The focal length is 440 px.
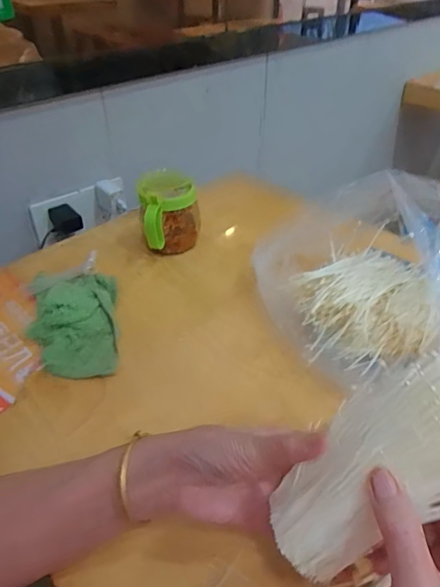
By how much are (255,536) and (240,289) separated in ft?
0.970

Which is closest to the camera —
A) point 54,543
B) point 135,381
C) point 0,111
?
point 54,543

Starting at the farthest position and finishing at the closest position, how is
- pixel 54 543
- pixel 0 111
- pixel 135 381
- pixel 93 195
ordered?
pixel 93 195 > pixel 0 111 > pixel 135 381 > pixel 54 543

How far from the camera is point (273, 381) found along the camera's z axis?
0.446 meters

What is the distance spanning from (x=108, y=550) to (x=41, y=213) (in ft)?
1.821

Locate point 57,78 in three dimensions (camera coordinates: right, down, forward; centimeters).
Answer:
(-23.2, -30.8, 63.8)

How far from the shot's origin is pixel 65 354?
484 millimetres

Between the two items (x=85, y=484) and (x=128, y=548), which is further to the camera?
(x=128, y=548)

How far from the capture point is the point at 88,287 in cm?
54.0

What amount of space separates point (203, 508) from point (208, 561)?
6.5 cm

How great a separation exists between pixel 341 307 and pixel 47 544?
1.100ft

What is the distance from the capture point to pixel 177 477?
291 mm

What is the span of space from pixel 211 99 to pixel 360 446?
0.855 metres

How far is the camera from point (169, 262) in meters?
0.637

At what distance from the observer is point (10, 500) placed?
0.313m

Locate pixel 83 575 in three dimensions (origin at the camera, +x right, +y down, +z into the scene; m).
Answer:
(-0.098, 0.204, 0.327)

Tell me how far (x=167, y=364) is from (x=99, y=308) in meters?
0.109

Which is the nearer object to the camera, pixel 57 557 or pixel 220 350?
pixel 57 557

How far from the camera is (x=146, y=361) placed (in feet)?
1.598

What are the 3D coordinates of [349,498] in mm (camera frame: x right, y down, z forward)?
(71, 112, 239)

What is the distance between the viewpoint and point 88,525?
0.300 metres

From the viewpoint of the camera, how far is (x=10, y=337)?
0.510 m

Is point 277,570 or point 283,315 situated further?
point 283,315
